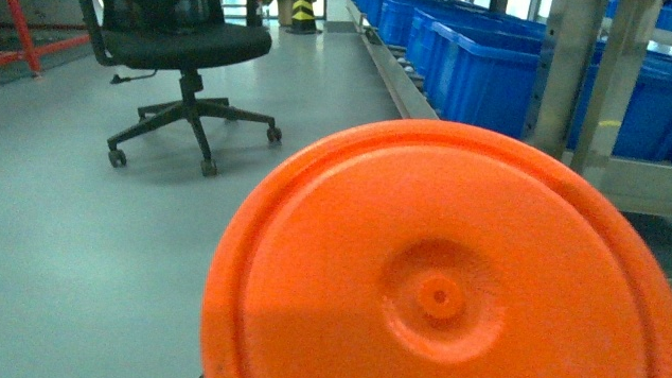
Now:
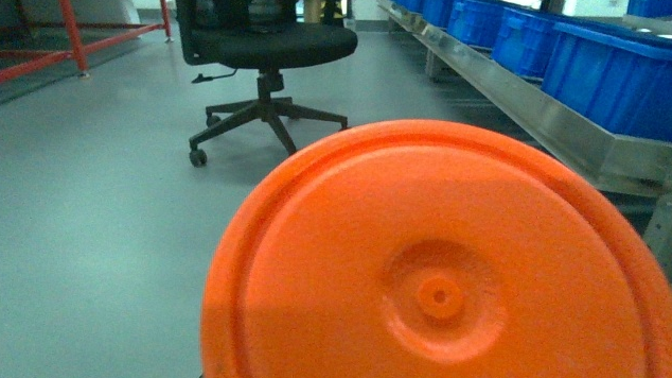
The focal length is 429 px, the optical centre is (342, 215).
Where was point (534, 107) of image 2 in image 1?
[414, 106]
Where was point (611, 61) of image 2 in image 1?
[457, 58]
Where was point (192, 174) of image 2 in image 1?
[111, 175]
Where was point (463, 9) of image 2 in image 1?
[386, 9]
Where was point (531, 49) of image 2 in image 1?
[426, 48]
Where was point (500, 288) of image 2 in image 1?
moved
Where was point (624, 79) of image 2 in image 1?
[464, 76]
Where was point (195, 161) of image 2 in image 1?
[114, 162]
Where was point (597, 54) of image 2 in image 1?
[450, 52]
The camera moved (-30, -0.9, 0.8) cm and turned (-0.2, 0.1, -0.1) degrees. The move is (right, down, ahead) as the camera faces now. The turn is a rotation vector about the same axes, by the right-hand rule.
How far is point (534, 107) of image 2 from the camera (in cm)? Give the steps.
In image 1: (414, 106)
Lens distortion: small
With the camera's turn undone = (414, 106) rotated by (0.2, -0.1, 0.1) degrees = (413, 105)
Shift in x = 413 - 534 = -121 px
Pixels from centre = 413 - 342 = 71 px
Depth = (focal length × move right - pixels from centre × move ahead) / shift = (429 × (-30) - 71 × 0.8) / (-121) = (-12870 - 56.8) / (-121) = -12926.8 / (-121) = 106.8 cm
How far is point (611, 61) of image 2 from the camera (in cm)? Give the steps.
In image 1: (457, 58)
Lens distortion: small
With the camera's turn undone = (457, 58) rotated by (0.2, -0.1, 0.1) degrees = (457, 57)
Shift in x = 457 - 611 = -154 px
Pixels from centre = 457 - 342 = 115 px
Depth = (focal length × move right - pixels from centre × move ahead) / shift = (429 × (-30) - 115 × 0.8) / (-154) = (-12870 - 92) / (-154) = -12962 / (-154) = 84.2 cm
